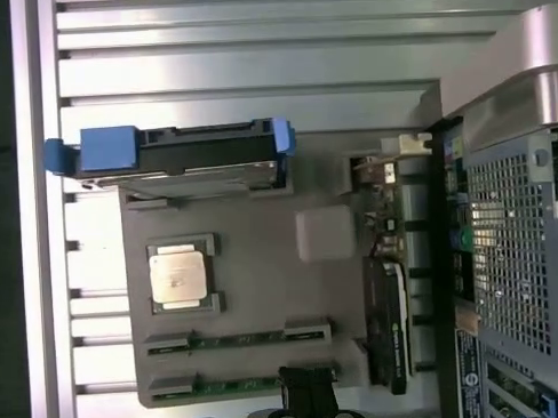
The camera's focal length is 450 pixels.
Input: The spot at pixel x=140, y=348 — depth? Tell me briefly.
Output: 36.5 centimeters from the camera.
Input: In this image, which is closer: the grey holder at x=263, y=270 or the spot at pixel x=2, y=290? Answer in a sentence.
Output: The nearer one is the grey holder at x=263, y=270.
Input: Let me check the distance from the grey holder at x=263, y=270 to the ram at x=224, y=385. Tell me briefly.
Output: Looks like 9.7 centimeters.
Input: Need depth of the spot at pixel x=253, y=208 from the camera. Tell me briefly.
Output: About 36.8 centimeters from the camera.
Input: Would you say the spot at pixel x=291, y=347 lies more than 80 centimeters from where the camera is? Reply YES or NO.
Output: NO
